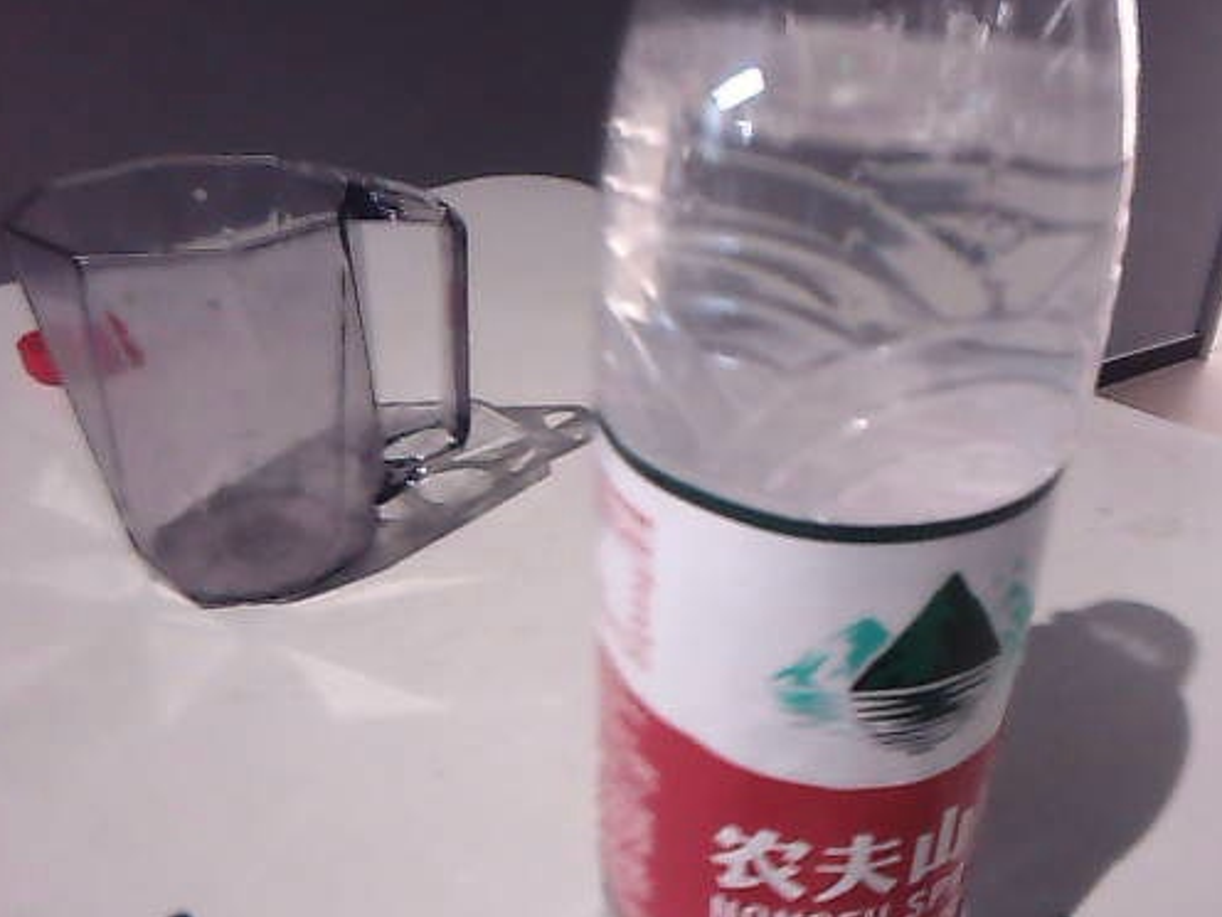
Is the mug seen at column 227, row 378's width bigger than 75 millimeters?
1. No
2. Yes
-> 2. Yes
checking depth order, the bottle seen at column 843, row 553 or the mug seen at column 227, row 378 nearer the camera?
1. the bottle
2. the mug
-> 1. the bottle
